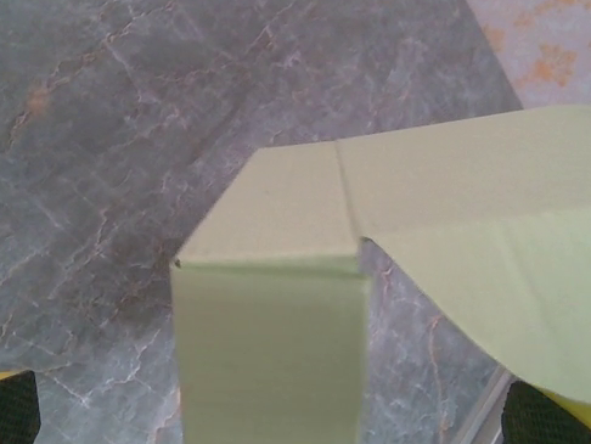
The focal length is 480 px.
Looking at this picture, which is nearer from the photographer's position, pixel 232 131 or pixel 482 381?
pixel 232 131

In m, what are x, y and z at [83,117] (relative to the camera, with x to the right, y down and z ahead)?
(-0.125, -0.061, 0.273)

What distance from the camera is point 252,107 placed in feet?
1.17

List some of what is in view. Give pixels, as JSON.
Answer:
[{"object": "paper box", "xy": [273, 376]}]

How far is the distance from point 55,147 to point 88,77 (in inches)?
2.06

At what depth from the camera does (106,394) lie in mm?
242

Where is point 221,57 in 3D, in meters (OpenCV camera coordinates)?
(-0.055, -0.121, 0.349)

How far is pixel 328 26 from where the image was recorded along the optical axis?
437 mm

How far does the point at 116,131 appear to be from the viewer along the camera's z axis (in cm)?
28.3

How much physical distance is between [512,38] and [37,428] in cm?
70.9

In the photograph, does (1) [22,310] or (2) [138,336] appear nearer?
(1) [22,310]

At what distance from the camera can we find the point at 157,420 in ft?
0.83

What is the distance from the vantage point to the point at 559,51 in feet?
2.02

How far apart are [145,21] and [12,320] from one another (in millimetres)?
209

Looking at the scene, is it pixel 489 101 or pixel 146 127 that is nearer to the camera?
pixel 146 127

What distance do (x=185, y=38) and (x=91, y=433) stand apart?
0.26 meters

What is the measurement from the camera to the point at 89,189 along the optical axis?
0.867ft

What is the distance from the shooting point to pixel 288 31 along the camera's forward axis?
1.317 ft
